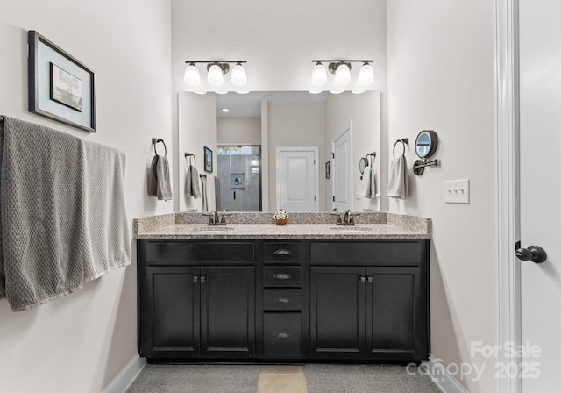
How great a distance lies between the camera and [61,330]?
1.27 m

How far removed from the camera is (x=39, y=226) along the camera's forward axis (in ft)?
3.51

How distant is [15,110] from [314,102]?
81.9 inches

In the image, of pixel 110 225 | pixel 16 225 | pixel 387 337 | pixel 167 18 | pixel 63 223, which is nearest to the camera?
pixel 16 225

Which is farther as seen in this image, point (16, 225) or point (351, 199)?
point (351, 199)

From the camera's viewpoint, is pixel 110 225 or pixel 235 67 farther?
pixel 235 67

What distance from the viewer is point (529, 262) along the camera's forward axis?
3.76ft

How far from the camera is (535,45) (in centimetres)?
111

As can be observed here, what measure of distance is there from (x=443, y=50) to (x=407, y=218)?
3.67 ft

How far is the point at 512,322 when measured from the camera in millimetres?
1214

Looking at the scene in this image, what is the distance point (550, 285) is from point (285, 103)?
2.19 m

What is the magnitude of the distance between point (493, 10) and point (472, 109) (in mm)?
419

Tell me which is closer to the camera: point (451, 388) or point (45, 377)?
point (45, 377)

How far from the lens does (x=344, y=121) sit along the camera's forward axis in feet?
8.52

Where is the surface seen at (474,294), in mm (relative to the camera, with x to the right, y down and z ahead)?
(968, 487, 1453)

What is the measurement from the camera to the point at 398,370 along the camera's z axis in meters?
1.92

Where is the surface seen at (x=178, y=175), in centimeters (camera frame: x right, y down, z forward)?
(-90, -18, 257)

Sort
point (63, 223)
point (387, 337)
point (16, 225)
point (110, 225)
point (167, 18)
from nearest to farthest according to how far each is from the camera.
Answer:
point (16, 225) → point (63, 223) → point (110, 225) → point (387, 337) → point (167, 18)

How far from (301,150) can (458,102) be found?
1345 mm

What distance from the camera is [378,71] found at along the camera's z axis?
8.43 feet

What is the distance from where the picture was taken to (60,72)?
4.13ft

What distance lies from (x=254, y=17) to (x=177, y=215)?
1.87 m

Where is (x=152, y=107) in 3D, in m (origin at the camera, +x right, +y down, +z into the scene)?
(-0.97, -0.67, 2.20)
